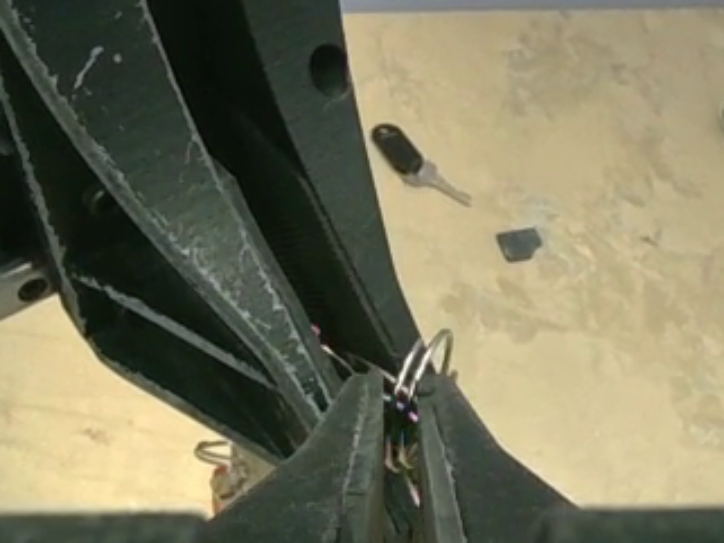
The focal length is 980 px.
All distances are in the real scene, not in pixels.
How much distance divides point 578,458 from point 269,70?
409 mm

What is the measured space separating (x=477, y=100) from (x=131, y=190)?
22.29 inches

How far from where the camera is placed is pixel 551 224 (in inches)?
24.66

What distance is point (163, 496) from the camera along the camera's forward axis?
50.1cm

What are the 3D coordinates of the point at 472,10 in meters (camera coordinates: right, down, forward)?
(0.092, -0.217, 0.794)

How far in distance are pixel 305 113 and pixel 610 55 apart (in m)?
0.62

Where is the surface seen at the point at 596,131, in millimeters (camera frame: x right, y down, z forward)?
(167, -99, 682)

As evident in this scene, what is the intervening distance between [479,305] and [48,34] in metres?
0.46

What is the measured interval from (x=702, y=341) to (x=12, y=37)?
1.675ft

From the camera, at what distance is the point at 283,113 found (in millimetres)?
163

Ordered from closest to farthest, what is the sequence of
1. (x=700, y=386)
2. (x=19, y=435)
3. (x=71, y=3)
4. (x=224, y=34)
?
(x=71, y=3) → (x=224, y=34) → (x=19, y=435) → (x=700, y=386)

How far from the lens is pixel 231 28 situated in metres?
0.16

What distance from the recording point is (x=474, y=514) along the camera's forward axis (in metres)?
0.09

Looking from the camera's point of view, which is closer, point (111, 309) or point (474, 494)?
point (474, 494)

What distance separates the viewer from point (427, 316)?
57.7 cm

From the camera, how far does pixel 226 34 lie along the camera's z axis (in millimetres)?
166

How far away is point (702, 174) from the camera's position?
2.176 ft

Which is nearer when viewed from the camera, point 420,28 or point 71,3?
point 71,3

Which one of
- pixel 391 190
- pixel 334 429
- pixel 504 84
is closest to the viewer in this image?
pixel 334 429

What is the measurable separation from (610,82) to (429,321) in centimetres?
26.5

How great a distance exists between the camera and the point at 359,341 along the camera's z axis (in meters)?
0.18

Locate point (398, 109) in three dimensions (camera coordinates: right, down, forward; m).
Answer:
(0.026, -0.115, 0.685)
